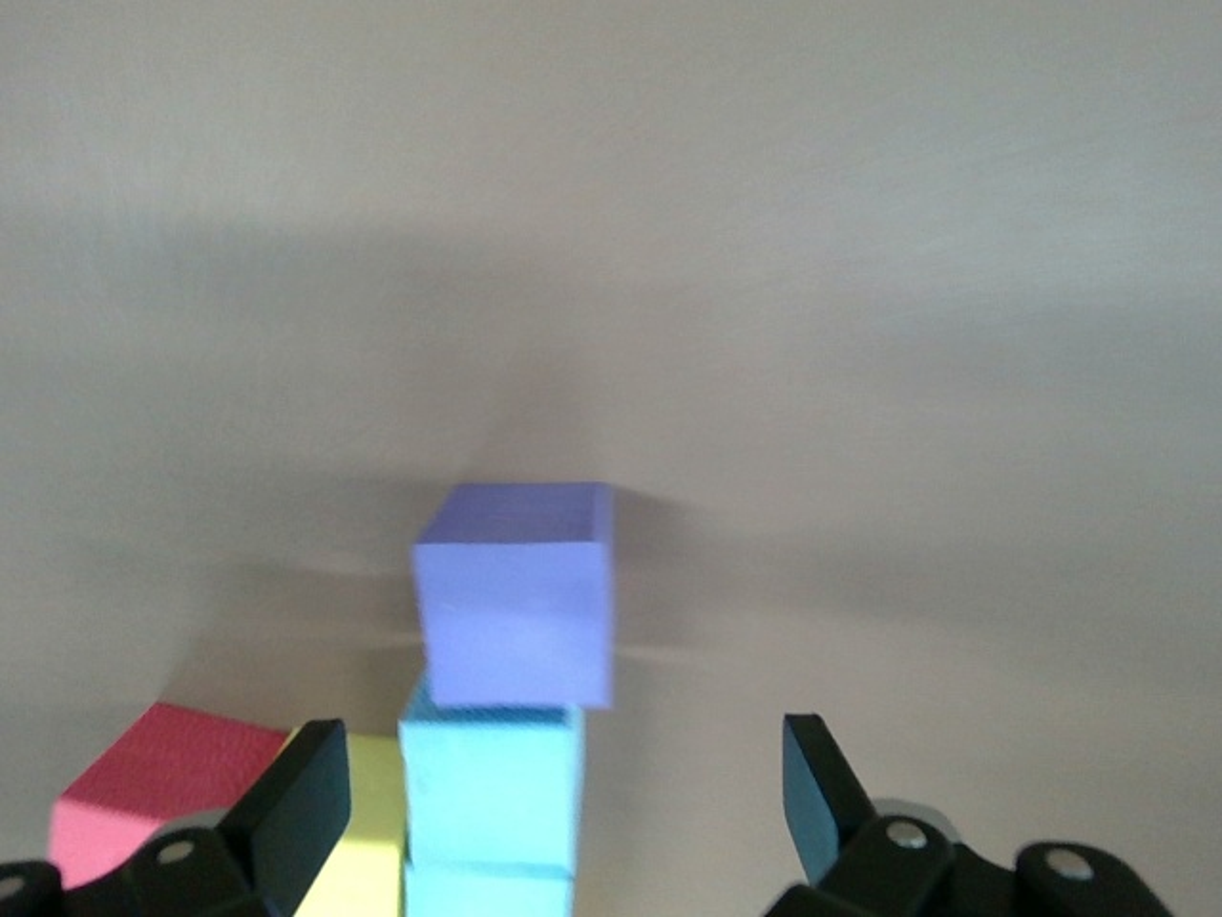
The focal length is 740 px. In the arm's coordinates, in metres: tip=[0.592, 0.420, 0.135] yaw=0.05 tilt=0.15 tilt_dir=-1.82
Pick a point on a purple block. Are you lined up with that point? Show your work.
Purple block: pixel (518, 595)
Where the gripper would land: (588, 597)
Offset right in the picture ≈ -0.021 m
Offset up in the picture ≈ 0.001 m
Picture right, in the arm's axes = (cos(yaw), sin(yaw)) = (cos(0.05), sin(0.05)) = (0.999, 0.050)
Picture up, in the arm's axes = (-sin(yaw), cos(yaw)) = (-0.050, 0.999)
Move = offset right × picture right + offset up × picture up = -0.021 × (0.999, 0.050) + 0.001 × (-0.050, 0.999) = (-0.021, 0.000) m
Target = tip + move = (0.592, 0.420) + (-0.021, 0.000) = (0.571, 0.420) m
Distance to move = √((-0.021)² + 0.000²) = 0.021 m
Lined up (within 0.02 m)? 0.021 ≥ 0.02, so no
